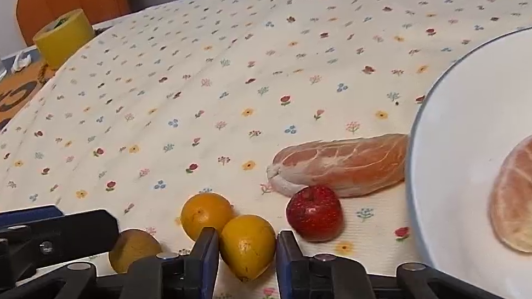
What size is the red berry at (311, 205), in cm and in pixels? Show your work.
Physical span ~ 2.4 cm
Edge pixels: (307, 186), (321, 241)
Span in pixels = sqrt((321 - 307)**2 + (241 - 186)**2) = 57 px
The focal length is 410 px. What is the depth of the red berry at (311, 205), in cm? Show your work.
Depth = focal length * physical span / span in pixels = 410 * 2.4 / 57 = 17.3 cm
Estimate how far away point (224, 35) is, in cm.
38.0
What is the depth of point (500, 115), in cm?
16.5
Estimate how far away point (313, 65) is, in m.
0.282
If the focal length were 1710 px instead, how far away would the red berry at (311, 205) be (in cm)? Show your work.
Depth = focal length * physical span / span in pixels = 1710 * 2.4 / 57 = 72.0 cm
